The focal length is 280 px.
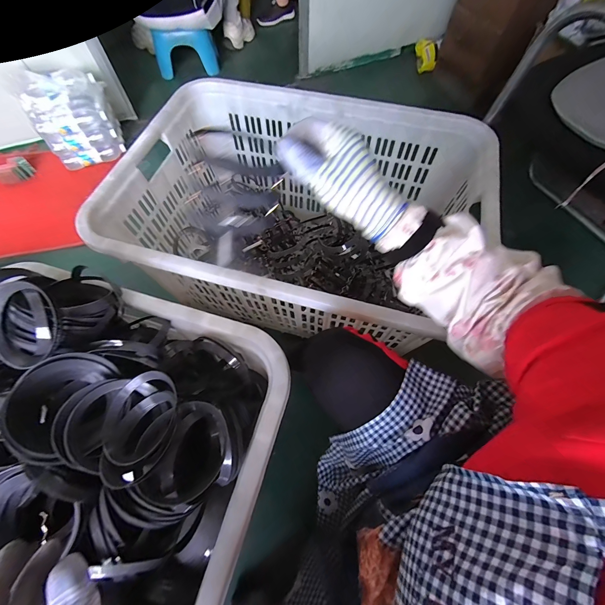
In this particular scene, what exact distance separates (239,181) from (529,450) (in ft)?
3.264

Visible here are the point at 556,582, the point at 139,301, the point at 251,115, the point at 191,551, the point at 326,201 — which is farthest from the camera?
the point at 251,115

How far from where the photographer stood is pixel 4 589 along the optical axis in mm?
208

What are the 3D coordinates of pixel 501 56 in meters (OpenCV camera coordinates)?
(0.744, -0.921, 1.066)

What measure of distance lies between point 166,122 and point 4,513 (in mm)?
813

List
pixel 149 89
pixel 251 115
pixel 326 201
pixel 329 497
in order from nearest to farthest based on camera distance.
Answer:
1. pixel 326 201
2. pixel 329 497
3. pixel 251 115
4. pixel 149 89

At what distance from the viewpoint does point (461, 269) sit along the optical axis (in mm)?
304

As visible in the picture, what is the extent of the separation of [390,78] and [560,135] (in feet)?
4.498

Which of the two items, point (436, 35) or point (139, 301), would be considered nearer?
point (139, 301)

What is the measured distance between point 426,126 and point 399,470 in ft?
2.458

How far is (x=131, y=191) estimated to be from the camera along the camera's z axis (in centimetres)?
65.4

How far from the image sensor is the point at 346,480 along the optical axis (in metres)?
0.452

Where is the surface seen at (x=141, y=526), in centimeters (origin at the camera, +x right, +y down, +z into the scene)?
(-19.0, 26.3, 33.5)

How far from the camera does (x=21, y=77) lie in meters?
0.993

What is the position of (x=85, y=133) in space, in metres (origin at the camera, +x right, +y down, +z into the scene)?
(-0.829, -0.649, 1.091)

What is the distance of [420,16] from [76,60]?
1.444m

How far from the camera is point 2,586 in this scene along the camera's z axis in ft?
0.678

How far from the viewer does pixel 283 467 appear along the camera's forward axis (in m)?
0.752

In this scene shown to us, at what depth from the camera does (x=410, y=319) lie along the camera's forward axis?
0.450m

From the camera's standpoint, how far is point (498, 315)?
0.976ft

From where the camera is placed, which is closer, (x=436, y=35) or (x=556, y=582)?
(x=556, y=582)

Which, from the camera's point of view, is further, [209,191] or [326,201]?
[209,191]

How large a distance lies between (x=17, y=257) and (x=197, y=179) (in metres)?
0.790
